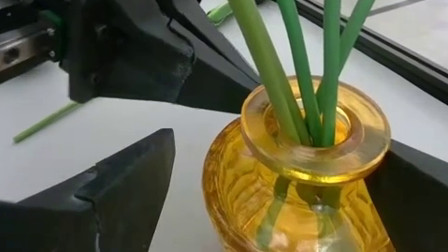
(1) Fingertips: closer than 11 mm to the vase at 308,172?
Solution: no
